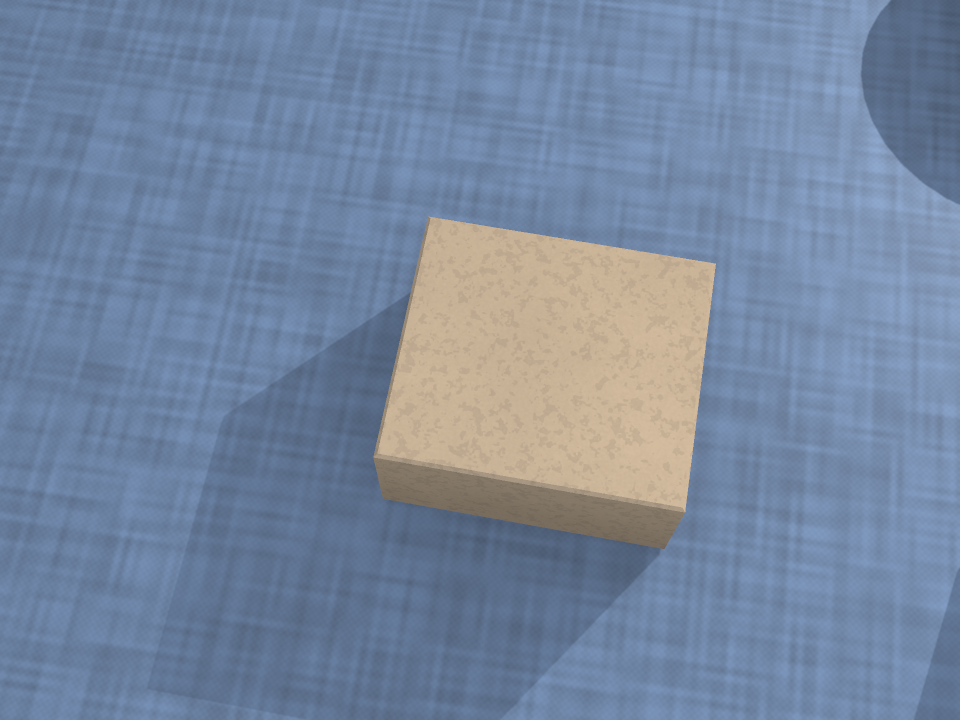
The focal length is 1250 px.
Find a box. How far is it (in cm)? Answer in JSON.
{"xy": [547, 383], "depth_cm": 28.3}
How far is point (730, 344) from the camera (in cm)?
32.4
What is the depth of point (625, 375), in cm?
28.4
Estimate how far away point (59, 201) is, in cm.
33.9
